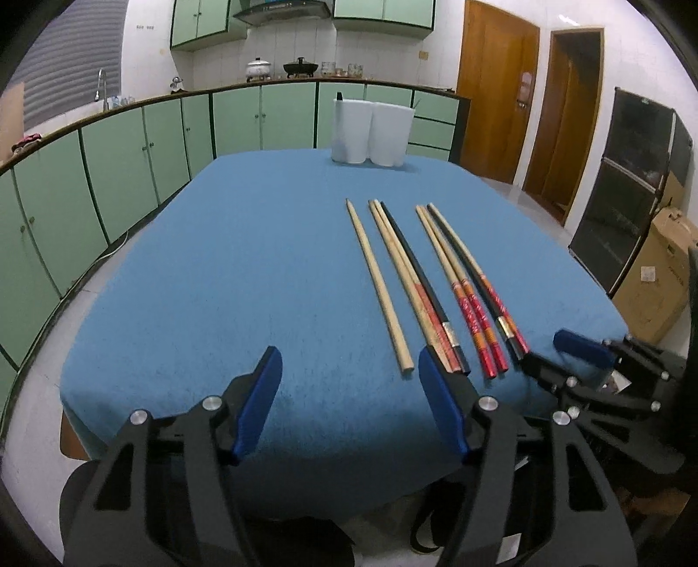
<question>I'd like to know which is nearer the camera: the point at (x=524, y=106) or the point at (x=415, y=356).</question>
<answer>The point at (x=415, y=356).</answer>
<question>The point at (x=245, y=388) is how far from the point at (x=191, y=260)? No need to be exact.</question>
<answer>185 millimetres.</answer>
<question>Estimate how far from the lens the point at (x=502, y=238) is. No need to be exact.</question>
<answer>298 millimetres.</answer>
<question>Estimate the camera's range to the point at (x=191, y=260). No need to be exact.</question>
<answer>219 millimetres.</answer>
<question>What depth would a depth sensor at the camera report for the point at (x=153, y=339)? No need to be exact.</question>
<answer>148 millimetres.</answer>
